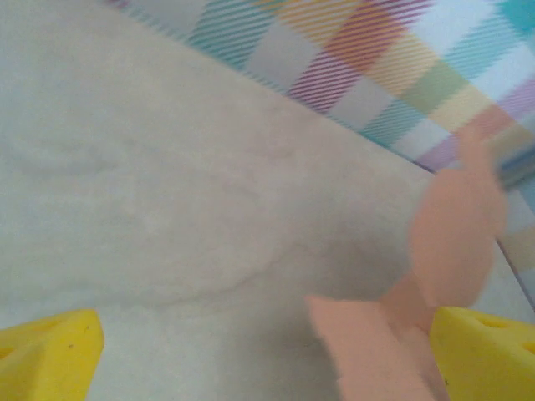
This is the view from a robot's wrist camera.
Q1. Tell me the sideways offset of the paper box near x=380, y=351 relative to the end effector.
Options: right 81 mm | left 81 mm
A1. right 81 mm

Q2. State the up/down offset of the paper box near x=380, y=351 from the gripper's pointing line in the tool frame.
Options: down 119 mm | up 119 mm
A2. down 119 mm

Q3. After going 150 mm forward, am I still short of the paper box near x=380, y=351?
Options: Yes | No
A3. No

